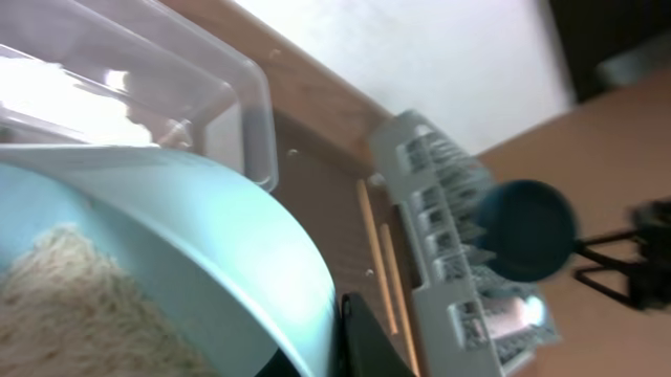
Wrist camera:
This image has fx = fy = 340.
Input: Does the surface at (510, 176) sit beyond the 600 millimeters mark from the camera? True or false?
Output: True
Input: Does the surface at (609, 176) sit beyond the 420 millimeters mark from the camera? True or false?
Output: True
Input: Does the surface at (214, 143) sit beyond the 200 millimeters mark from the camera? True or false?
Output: True
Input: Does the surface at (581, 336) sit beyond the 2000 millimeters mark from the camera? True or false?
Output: False
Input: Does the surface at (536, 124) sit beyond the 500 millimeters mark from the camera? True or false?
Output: True
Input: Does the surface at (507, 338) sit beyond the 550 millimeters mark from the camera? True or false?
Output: True
